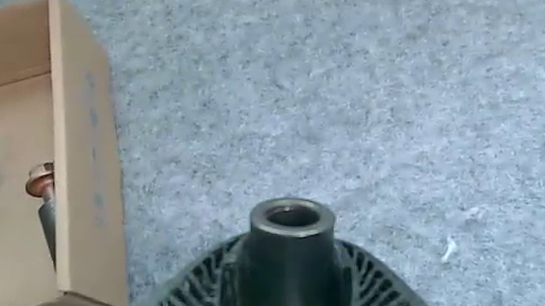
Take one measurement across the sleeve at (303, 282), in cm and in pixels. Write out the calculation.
Physical size ≈ 2.4 cm
Edges: (235, 289), (342, 279)
Size in the image = √((342 − 235)² + (289 − 279)²) = 107 px
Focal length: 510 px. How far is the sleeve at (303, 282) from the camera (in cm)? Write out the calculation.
Distance = focal length × physical size / size in the image = 510 × 2.4 / 107 = 11.4 cm
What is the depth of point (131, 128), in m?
0.27
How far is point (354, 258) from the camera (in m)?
0.12
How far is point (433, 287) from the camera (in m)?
0.21
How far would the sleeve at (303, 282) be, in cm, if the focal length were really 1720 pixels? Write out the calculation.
Distance = focal length × physical size / size in the image = 1720 × 2.4 / 107 = 38.6 cm
